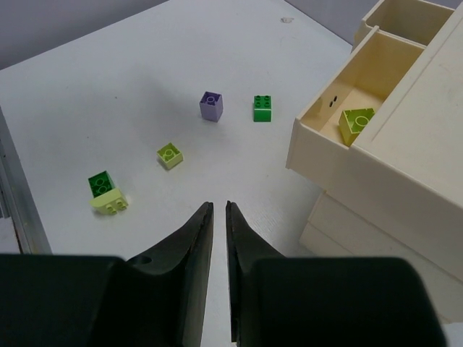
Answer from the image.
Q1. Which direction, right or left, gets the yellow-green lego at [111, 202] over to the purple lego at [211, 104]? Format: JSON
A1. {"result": "right"}

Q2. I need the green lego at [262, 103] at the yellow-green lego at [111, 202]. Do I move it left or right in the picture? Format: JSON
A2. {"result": "left"}

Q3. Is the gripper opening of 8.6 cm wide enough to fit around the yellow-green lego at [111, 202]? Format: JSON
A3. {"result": true}

